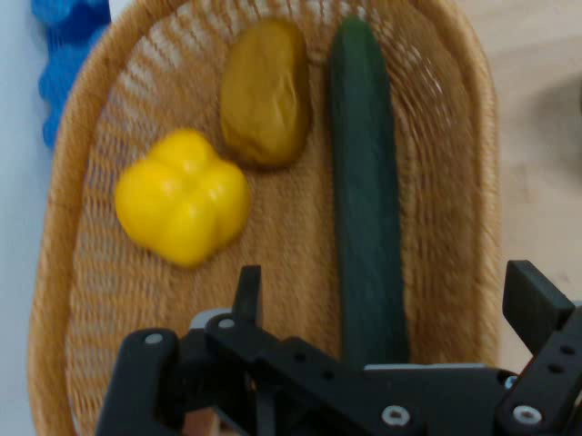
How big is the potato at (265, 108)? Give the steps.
Physical size ≈ 9.6 cm
Endpoints: (265, 18), (265, 168)
Size in pixels = 168 − 18 = 150 px
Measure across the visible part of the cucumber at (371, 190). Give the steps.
Physical size ≈ 3.6 cm
Endpoints: (334, 193), (398, 189)
Size in pixels = √((398 − 334)² + (193 − 189)²) = 64 px
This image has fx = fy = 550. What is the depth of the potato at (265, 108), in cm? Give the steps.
Depth = focal length × physical size ÷ size in pixels = 550 × 9.6 ÷ 150 = 35.2 cm
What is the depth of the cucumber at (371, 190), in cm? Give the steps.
Depth = focal length × physical size ÷ size in pixels = 550 × 3.6 ÷ 64 = 30.9 cm
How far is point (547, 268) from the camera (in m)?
0.313
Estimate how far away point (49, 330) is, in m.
0.339
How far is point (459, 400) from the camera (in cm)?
10.8
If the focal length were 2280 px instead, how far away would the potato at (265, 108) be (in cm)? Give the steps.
Depth = focal length × physical size ÷ size in pixels = 2280 × 9.6 ÷ 150 = 145.9 cm
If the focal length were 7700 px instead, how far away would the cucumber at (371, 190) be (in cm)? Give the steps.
Depth = focal length × physical size ÷ size in pixels = 7700 × 3.6 ÷ 64 = 433.1 cm
